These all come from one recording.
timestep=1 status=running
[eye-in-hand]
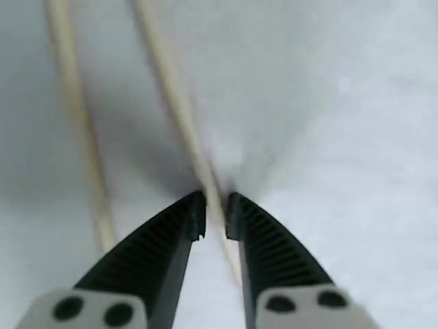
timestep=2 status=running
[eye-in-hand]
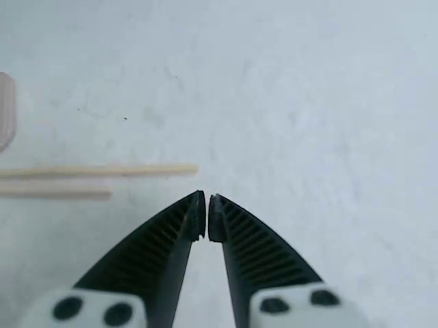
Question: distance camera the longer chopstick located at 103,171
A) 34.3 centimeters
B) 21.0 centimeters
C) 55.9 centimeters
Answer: B

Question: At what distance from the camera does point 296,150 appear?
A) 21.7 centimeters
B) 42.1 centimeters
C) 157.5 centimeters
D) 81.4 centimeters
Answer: A

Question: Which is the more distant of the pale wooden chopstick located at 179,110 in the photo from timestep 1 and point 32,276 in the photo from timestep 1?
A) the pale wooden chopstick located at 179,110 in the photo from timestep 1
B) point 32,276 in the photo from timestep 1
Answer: B

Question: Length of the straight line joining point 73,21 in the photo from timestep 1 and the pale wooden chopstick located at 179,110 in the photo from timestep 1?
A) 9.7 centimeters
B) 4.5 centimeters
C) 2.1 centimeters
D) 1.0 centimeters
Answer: B

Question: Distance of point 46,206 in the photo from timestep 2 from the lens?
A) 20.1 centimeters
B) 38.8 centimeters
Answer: A

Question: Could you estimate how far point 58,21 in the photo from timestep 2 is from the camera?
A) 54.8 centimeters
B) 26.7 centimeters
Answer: B

